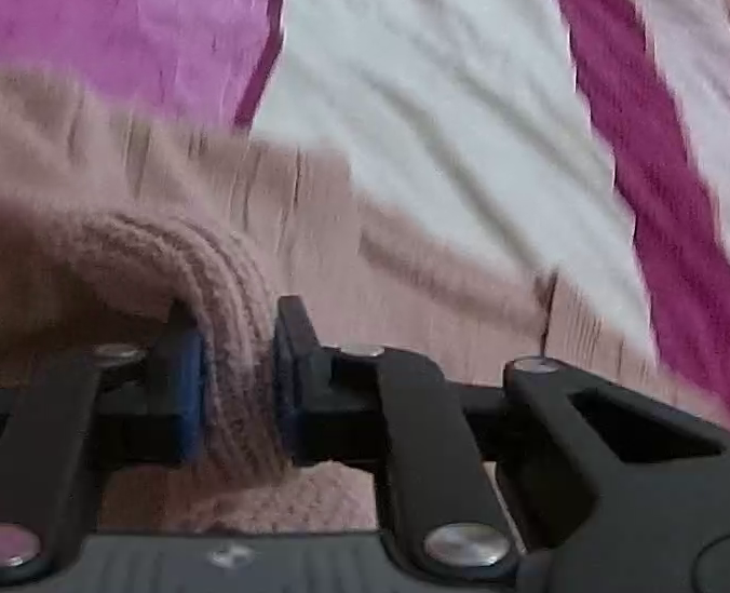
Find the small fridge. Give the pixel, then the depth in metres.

I don't see a small fridge.

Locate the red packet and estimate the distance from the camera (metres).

I'd need a view that shows the red packet, and this one doesn't.

